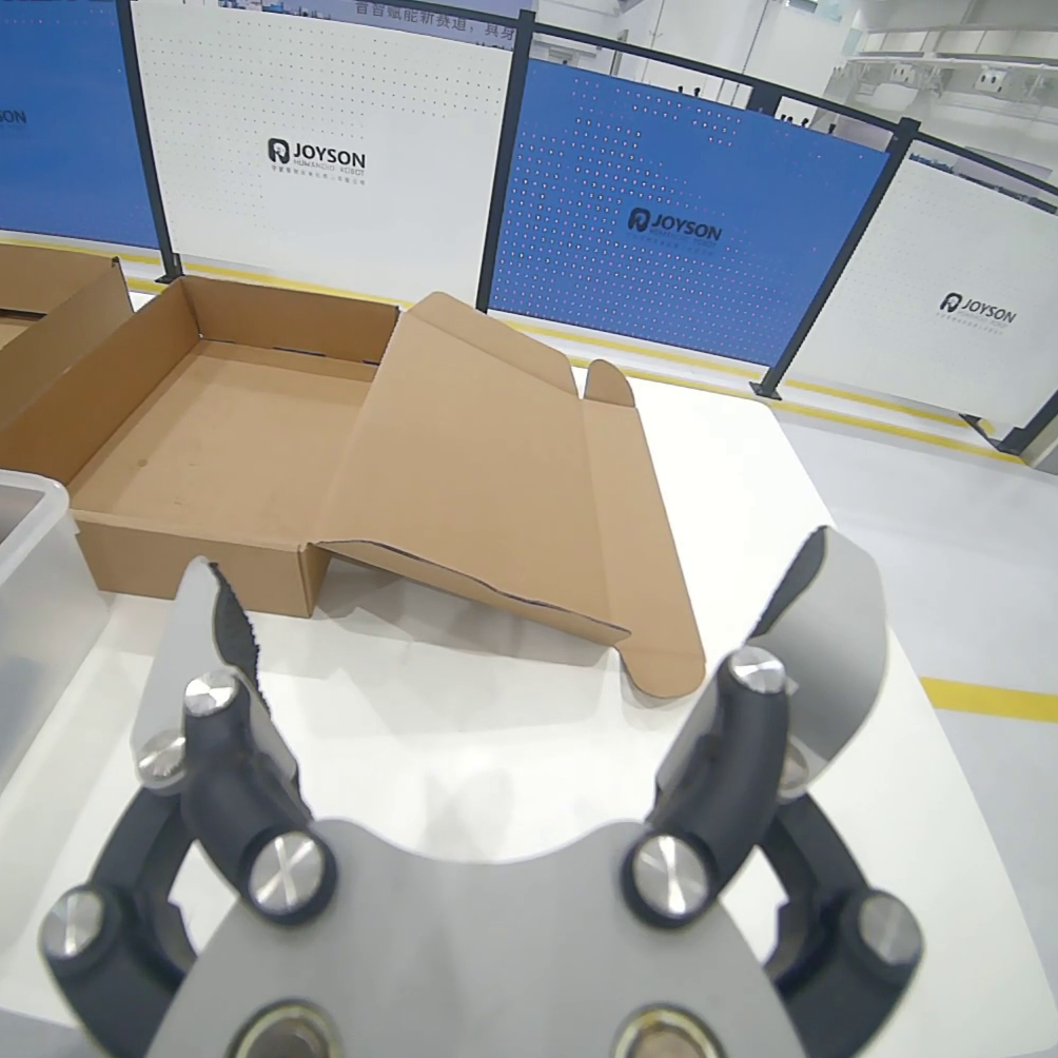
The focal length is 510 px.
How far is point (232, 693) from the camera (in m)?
0.081
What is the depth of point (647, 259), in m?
2.133
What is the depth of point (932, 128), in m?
2.195
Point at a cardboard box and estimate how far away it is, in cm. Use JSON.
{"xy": [239, 427], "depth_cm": 42.7}
